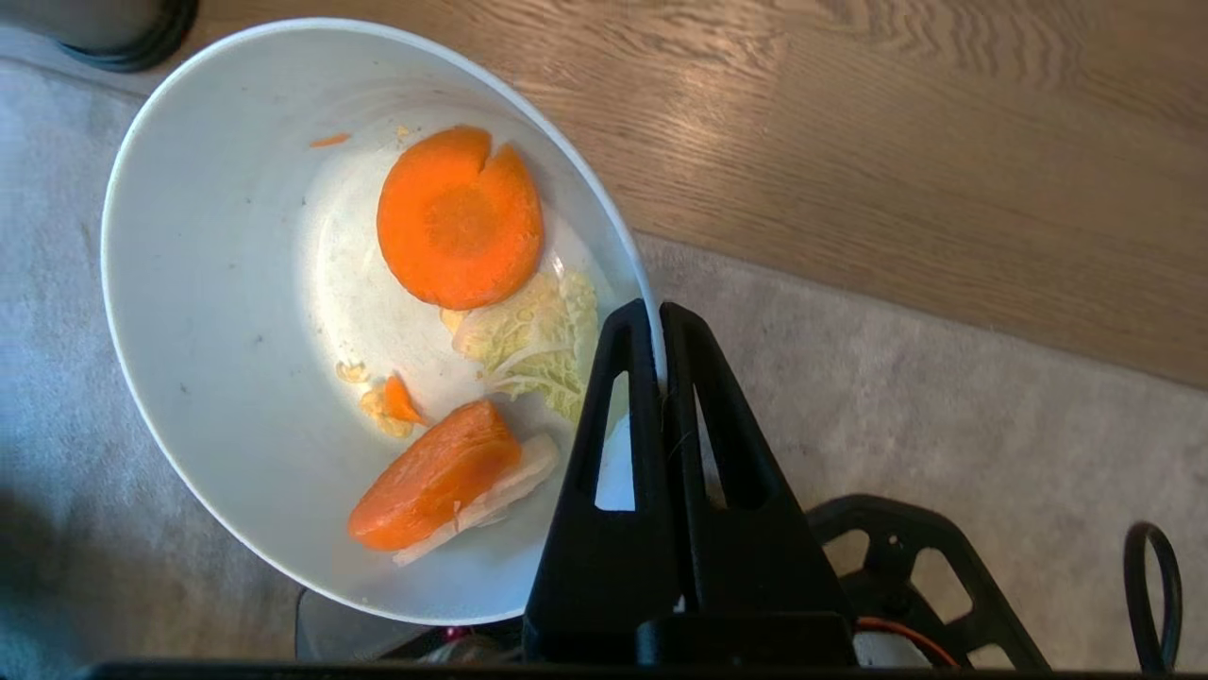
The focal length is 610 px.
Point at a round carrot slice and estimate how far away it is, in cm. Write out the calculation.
Pixel: (459, 206)
Opposite edges: (430, 137), (486, 305)
Span in the image = sqrt((486 - 430)**2 + (305 - 137)**2) = 177 px
Real span ~ 4.1 cm
Depth = focal length * real span / span in the image = 610 * 4.1 / 177 = 14.1 cm
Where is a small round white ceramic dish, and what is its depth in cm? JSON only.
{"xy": [253, 294], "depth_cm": 14.9}
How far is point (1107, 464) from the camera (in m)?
0.766
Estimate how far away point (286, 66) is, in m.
0.114
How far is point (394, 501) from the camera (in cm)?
13.7
